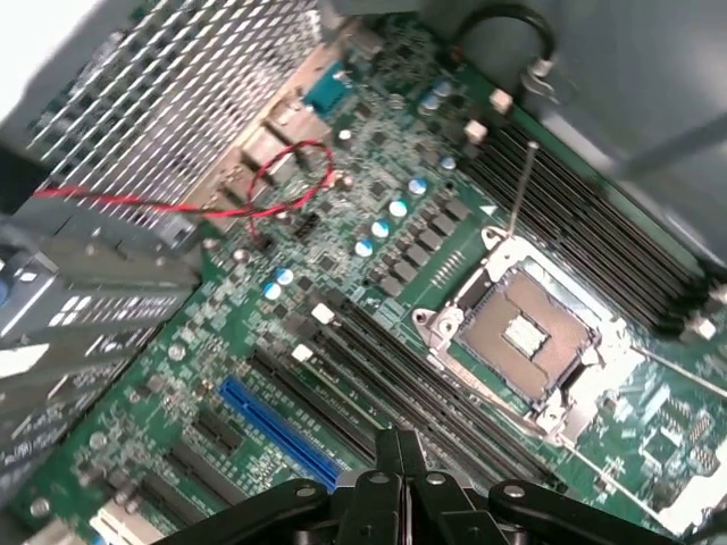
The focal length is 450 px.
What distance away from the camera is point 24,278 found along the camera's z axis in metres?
0.115

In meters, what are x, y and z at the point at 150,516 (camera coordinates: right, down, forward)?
(-0.106, 0.119, 0.220)

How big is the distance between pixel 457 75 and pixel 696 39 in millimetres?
113

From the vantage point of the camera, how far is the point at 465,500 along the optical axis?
0.096 metres

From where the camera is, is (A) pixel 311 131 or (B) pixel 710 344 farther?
(B) pixel 710 344

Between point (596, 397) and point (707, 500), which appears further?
point (596, 397)

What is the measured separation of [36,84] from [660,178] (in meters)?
0.240

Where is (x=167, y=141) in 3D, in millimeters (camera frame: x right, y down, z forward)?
(-67, -47, 153)

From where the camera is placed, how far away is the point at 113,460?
0.730 ft

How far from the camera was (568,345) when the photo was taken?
0.752ft

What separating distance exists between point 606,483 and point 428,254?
0.150 meters

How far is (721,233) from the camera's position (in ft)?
0.689

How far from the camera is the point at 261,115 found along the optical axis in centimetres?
19.7

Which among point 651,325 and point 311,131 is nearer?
point 311,131

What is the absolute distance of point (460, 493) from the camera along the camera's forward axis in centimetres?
9.9

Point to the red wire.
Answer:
(262,214)

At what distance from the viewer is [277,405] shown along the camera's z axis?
22.6 cm

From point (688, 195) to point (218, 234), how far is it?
0.227 m
